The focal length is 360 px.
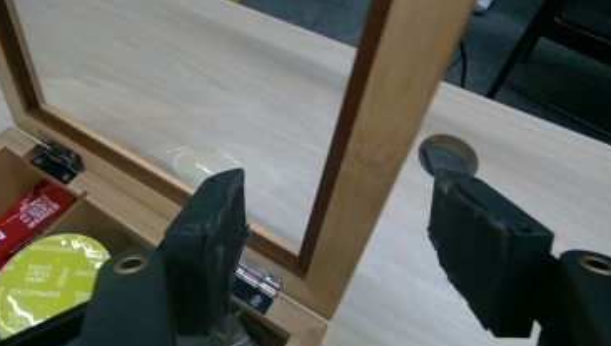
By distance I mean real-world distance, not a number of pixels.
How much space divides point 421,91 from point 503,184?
0.24 m

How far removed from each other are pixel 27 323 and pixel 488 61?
4.777 ft

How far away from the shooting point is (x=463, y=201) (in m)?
0.08

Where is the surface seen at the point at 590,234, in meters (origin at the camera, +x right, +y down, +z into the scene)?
(0.213, 0.046, 0.269)

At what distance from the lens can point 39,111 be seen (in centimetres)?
21.3

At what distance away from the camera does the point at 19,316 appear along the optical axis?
167 millimetres

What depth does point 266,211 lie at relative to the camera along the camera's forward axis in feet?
0.91

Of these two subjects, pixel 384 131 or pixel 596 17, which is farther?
pixel 596 17

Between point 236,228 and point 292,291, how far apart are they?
92mm

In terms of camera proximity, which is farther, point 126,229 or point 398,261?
point 398,261

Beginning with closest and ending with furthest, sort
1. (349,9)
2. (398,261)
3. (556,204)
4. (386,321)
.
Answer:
(386,321) < (398,261) < (556,204) < (349,9)

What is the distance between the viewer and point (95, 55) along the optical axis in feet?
1.22

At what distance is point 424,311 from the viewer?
0.789ft

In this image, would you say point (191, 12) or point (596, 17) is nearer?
point (191, 12)

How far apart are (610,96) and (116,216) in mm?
1539

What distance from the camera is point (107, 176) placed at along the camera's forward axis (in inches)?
7.97

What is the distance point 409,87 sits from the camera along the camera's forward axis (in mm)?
96

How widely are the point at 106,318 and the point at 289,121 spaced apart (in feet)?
0.93

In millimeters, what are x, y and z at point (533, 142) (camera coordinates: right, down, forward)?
(199, -26, 315)

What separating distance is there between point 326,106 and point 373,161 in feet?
0.76

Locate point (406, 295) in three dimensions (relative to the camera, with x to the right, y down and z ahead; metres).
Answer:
(0.069, 0.083, 0.246)

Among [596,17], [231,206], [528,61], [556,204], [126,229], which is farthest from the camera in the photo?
[528,61]

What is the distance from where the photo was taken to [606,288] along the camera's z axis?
0.189ft
